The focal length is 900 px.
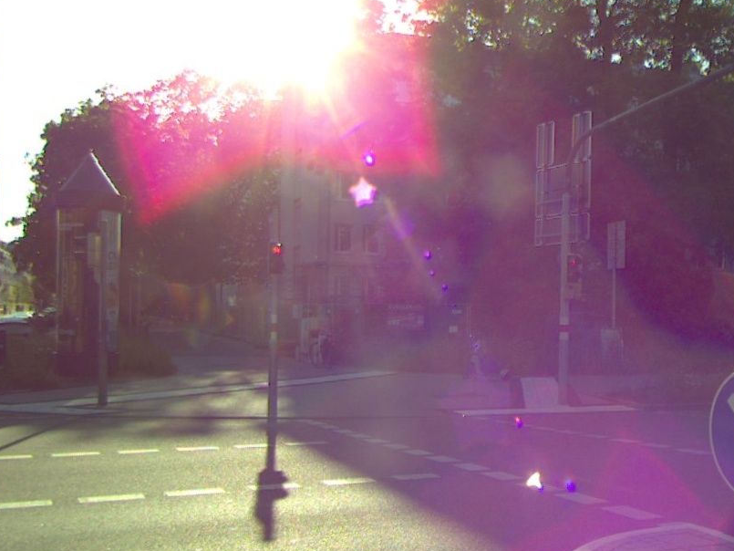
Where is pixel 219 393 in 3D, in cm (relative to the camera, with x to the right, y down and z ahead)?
(-298, 234, 1879)

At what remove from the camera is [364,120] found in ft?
132

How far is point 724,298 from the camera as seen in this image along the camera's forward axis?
2668 centimetres

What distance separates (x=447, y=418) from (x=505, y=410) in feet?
6.50

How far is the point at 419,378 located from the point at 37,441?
450 inches

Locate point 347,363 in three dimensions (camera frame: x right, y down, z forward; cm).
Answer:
(-50, 244, 2607)

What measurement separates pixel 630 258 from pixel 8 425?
19.7 metres

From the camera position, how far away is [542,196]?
19153 mm

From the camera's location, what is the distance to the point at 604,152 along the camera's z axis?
96.9 feet

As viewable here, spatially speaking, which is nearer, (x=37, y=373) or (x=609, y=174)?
(x=37, y=373)

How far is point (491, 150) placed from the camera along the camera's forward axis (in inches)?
1169

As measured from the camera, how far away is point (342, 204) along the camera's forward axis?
57382 mm

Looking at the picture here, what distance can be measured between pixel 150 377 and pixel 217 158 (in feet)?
167

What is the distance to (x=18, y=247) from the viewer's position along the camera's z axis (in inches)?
1662

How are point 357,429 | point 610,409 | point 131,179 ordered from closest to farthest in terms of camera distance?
1. point 357,429
2. point 610,409
3. point 131,179

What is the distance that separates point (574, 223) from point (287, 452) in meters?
9.83

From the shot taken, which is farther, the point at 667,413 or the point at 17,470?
the point at 667,413

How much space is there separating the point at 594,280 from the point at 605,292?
1.83ft

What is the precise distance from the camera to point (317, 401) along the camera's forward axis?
17260 millimetres

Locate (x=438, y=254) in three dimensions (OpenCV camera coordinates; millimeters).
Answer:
(2579, -720, 31910)

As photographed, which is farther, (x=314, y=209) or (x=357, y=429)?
(x=314, y=209)

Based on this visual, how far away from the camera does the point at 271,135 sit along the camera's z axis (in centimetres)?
7840

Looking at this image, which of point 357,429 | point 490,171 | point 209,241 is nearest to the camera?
point 357,429
